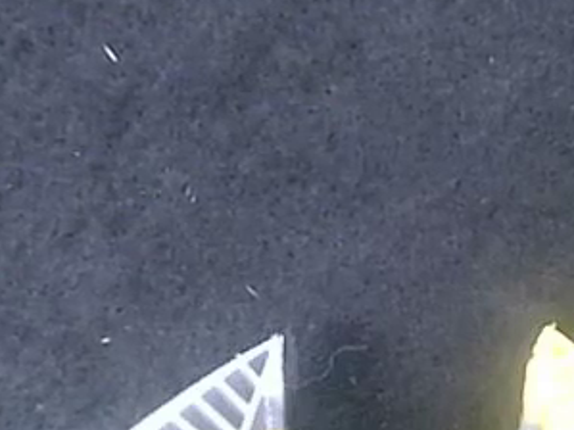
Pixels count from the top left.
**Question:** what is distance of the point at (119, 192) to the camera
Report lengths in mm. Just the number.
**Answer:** 135

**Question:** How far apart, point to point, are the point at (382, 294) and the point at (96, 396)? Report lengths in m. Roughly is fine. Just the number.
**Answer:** 0.05

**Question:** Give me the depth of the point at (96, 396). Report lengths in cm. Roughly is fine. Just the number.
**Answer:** 13

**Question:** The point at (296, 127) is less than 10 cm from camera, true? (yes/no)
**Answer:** No.

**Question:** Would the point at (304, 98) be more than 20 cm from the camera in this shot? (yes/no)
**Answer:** No.

